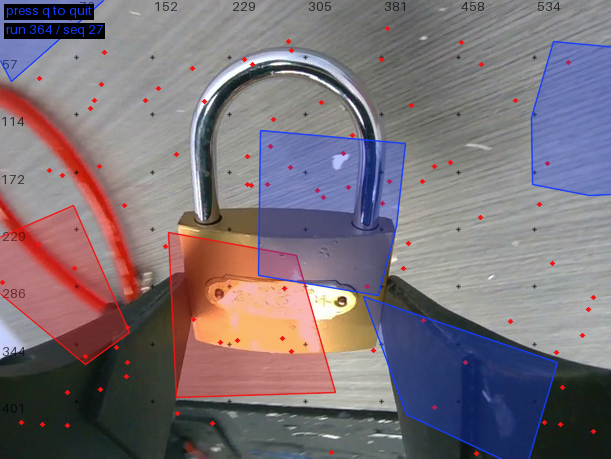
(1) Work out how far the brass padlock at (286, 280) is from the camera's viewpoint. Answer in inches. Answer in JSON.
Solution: {"estimate_in": 5.1}
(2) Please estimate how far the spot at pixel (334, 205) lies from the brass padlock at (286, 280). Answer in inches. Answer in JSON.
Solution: {"estimate_in": 4.0}
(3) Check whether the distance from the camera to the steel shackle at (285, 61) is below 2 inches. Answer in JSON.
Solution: {"estimate": false}
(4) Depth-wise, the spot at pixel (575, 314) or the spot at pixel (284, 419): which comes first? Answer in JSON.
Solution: {"estimate": "spot at pixel (575, 314)"}
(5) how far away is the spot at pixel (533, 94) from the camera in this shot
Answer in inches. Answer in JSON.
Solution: {"estimate_in": 6.3}
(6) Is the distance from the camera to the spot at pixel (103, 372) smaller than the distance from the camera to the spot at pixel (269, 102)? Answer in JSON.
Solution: {"estimate": true}
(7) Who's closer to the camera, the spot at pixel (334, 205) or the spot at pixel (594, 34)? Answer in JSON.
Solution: {"estimate": "spot at pixel (594, 34)"}
